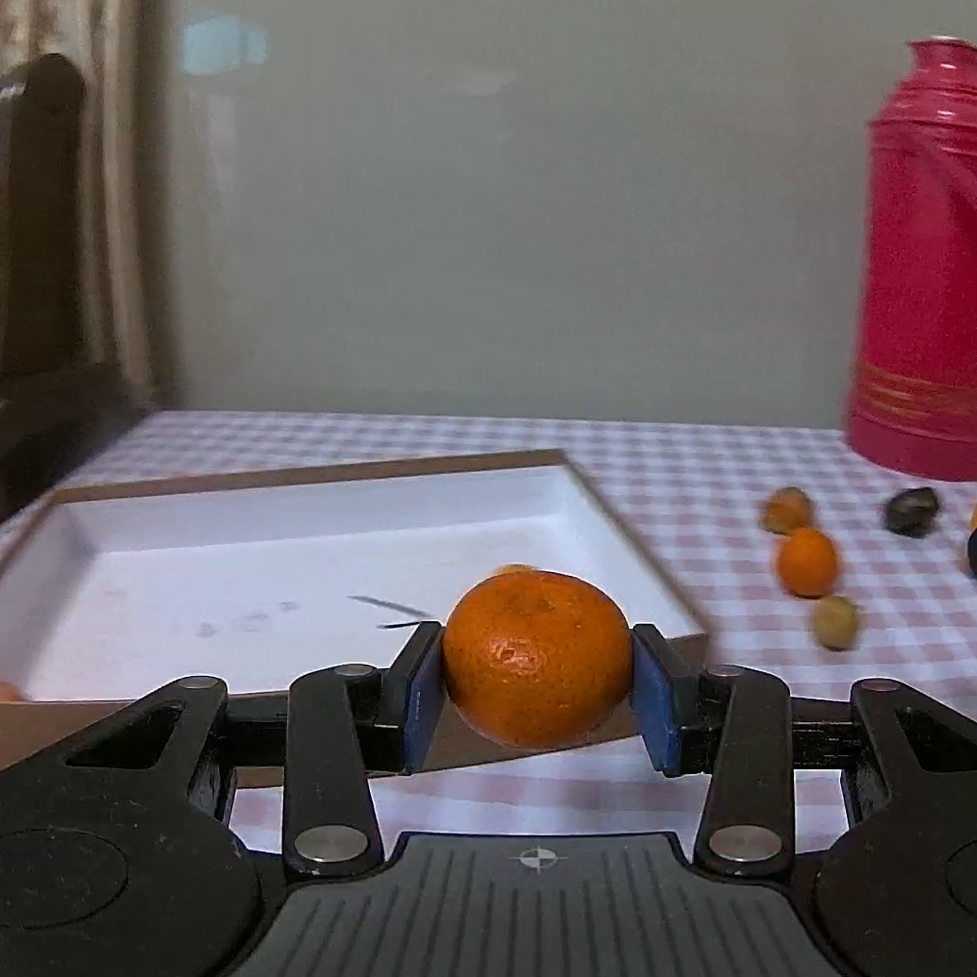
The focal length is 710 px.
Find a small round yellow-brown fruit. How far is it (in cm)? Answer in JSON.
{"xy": [834, 616], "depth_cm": 30.7}
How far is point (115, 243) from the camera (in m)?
0.60
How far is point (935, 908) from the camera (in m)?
0.05
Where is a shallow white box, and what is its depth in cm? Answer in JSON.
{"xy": [258, 582], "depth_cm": 35.9}
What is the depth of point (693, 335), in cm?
64.2
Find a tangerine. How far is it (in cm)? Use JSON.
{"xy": [536, 646], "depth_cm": 13.0}
